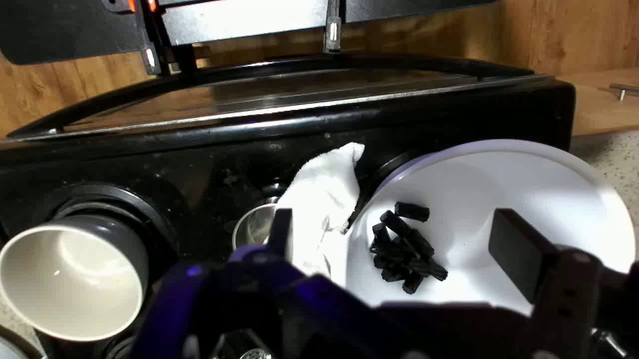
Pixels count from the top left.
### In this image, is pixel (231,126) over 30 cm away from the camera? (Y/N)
Y

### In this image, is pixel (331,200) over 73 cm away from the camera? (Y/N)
N

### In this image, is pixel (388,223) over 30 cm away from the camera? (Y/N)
Y

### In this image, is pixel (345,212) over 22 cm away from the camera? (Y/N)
Y

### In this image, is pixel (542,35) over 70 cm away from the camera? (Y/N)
Y

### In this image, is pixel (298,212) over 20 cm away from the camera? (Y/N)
Y

